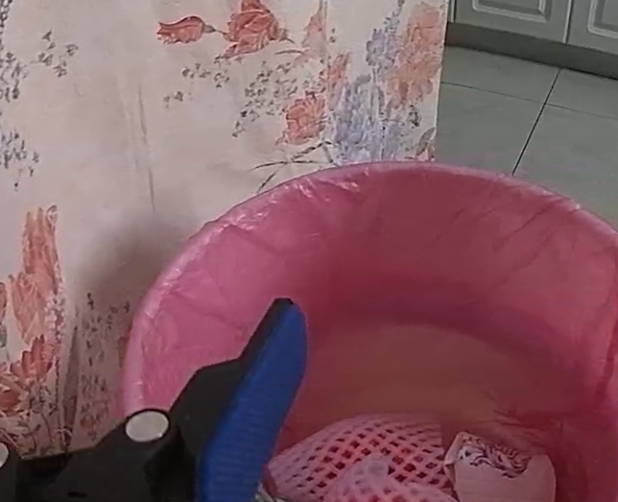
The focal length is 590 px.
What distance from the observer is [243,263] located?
0.310 m

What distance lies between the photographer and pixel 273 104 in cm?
40.7

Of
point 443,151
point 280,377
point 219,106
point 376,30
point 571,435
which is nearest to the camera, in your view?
point 280,377

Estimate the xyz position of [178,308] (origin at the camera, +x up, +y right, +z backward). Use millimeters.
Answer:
(-28, -62, -274)

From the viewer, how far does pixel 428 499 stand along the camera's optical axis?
0.929ft

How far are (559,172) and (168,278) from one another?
1286 millimetres

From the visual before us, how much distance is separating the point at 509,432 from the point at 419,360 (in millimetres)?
77

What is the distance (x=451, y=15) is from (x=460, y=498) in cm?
176.0

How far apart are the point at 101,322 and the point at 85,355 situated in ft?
0.121

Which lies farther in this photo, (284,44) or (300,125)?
(300,125)

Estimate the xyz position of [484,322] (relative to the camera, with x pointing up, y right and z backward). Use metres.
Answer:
(-0.047, 0.109, -0.363)

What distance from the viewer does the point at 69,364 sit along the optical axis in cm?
27.5

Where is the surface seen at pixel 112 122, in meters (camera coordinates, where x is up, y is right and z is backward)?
(0.065, -0.110, -0.307)

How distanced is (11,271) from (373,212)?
19.4 cm

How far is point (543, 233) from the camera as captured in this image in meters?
0.291

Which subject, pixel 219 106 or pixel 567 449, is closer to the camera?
pixel 567 449

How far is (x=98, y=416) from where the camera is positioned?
0.297 metres

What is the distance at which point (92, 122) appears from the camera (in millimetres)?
295

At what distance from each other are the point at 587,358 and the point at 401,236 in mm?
126

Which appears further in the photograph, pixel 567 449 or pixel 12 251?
pixel 567 449

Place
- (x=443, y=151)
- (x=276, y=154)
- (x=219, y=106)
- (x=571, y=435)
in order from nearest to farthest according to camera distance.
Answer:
1. (x=571, y=435)
2. (x=219, y=106)
3. (x=276, y=154)
4. (x=443, y=151)

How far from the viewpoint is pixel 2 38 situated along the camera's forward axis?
22.4 centimetres

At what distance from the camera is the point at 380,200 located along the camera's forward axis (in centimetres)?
32.3
